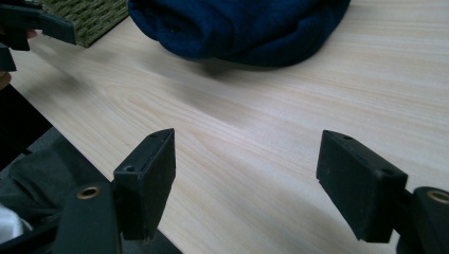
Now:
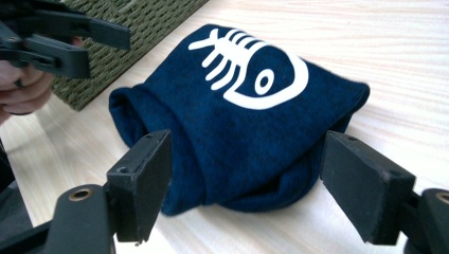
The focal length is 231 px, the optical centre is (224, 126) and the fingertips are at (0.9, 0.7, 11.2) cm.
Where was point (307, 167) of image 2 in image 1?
[320, 17]
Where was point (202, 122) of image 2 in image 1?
out of view
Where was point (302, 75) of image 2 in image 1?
out of view
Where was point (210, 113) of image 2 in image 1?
out of view
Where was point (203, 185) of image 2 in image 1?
[231, 25]
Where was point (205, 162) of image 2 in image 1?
[232, 10]
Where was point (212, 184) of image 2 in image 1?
[239, 24]
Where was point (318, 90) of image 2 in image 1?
out of view
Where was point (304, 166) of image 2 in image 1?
[318, 16]
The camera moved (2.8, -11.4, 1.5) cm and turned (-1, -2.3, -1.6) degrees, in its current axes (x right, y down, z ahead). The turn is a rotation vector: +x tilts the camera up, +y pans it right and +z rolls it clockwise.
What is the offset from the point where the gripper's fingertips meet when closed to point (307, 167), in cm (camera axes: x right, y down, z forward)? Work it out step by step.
In image 1: (320, 17)
Lens distortion: small
Corrected for the turn = (320, 17) rotated by (1, 2.3, 1.6) degrees = (335, 13)
Parallax in y = 13 - 167 = -154 px
Pixels from centre = 13 - 126 = -113 px
Depth = (focal length * move down - pixels from centre * move ahead) / parallax = (231 * (-11.4) - (-113) * 1.5) / (-154) = (-2633.4 - (-169.5)) / (-154) = -2463.9 / (-154) = 16.0 cm
Right of the camera = (x - centre x) * depth / focal length = (307 - 224) * 16.0 / 231 = 5.7 cm
Down from the camera = (y - centre y) * depth / focal length = (167 - 126) * 16.0 / 231 = 2.8 cm
From the fingertips = (right, down, depth) - fingertips = (5.7, 2.8, 16.0) - (0.9, 0.7, 11.2) = (4.8, 2.1, 4.8) cm
Between the fingers? no
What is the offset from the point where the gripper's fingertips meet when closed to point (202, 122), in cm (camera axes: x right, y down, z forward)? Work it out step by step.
In image 1: out of view, so can't triangulate
Depth by eye: about 17.6 cm
Right of the camera = (x - centre x) * depth / focal length = (202 - 224) * 17.6 / 231 = -1.7 cm
Down from the camera = (y - centre y) * depth / focal length = (122 - 126) * 17.6 / 231 = -0.3 cm
From the fingertips = (right, down, depth) - fingertips = (-1.7, -0.3, 17.6) - (0.9, 0.7, 11.2) = (-2.6, -1.0, 6.4) cm
Between the fingers? no
